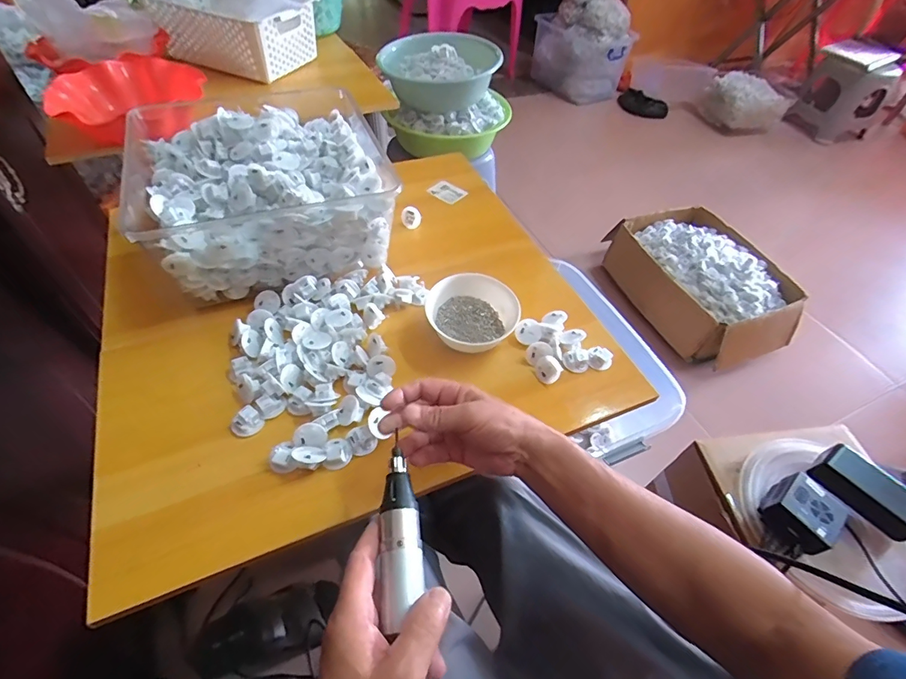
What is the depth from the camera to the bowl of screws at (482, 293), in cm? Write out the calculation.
Opposite edges: (425, 313), (521, 313)
Actual size across the view: about 12.4 cm
Size in pixels = 521 - 425 = 96 px
Focal length: about 450 px
Depth = focal length * actual size / size in pixels = 450 * 12.4 / 96 = 58.1 cm
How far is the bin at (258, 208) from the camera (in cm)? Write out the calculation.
Opposite edges: (120, 192), (400, 192)
Actual size across the view: about 40.2 cm
Size in pixels = 400 - 120 = 280 px
Depth = focal length * actual size / size in pixels = 450 * 40.2 / 280 = 64.6 cm
